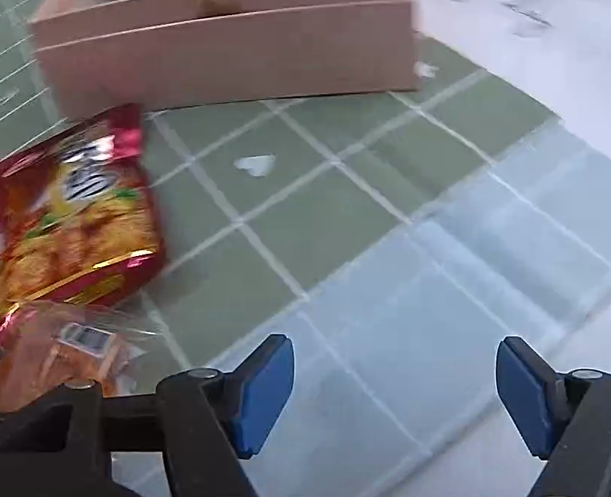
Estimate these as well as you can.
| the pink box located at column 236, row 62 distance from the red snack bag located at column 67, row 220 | 108 mm |
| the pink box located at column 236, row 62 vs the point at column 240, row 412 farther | the pink box located at column 236, row 62 |
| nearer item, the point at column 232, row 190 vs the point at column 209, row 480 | the point at column 209, row 480 |
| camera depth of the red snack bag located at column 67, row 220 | 228 mm |
